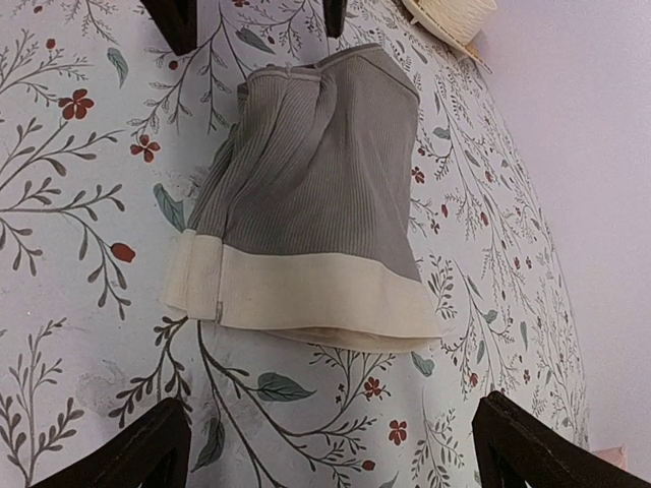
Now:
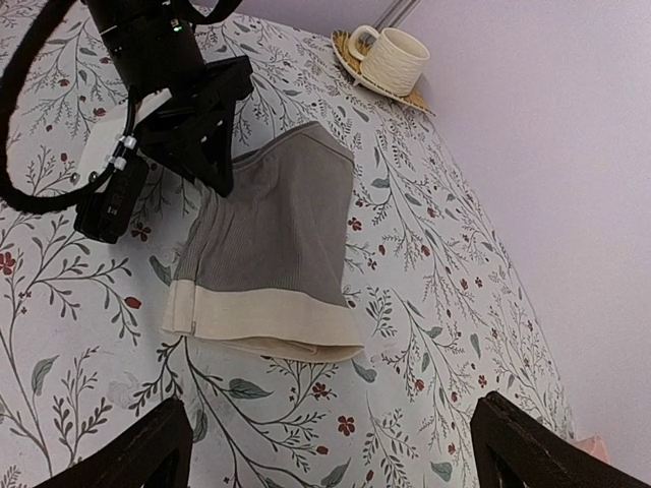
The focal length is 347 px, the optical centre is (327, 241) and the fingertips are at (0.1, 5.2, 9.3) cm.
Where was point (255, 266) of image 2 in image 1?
[309, 220]
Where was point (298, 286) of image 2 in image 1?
[369, 252]
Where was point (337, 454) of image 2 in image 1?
[384, 469]
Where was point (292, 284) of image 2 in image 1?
[361, 248]
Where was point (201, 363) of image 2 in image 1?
[219, 350]
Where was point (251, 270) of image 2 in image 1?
[304, 225]
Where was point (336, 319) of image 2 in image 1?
[413, 300]
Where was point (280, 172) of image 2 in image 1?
[338, 97]
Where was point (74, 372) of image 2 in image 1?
[28, 358]
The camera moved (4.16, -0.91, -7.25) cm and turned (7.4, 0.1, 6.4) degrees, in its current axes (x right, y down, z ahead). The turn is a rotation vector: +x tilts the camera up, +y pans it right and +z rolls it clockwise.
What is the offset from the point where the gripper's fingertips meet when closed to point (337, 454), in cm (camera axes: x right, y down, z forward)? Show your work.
Same point in image 1: (384, 469)
Lens distortion: too large to triangulate
Depth by eye ≈ 22.5 cm
Right of the camera ≈ 0.8 cm
Down from the camera ≈ 16.0 cm
From the fingertips = (right, down, depth) - fingertips = (0.8, 16.0, 22.5) - (0.1, 5.2, 9.3) = (0.7, 10.8, 13.2) cm
Between the fingers? no
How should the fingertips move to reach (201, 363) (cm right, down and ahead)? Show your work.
Same point in image 1: (219, 350)
Lens distortion: too large to triangulate
Depth by eye ≈ 20.9 cm
Right of the camera ≈ -8.3 cm
Down from the camera ≈ 8.1 cm
From the fingertips = (right, down, depth) - fingertips = (-8.3, 8.1, 20.9) - (0.1, 5.2, 9.3) = (-8.4, 2.9, 11.6) cm
Between the fingers? no
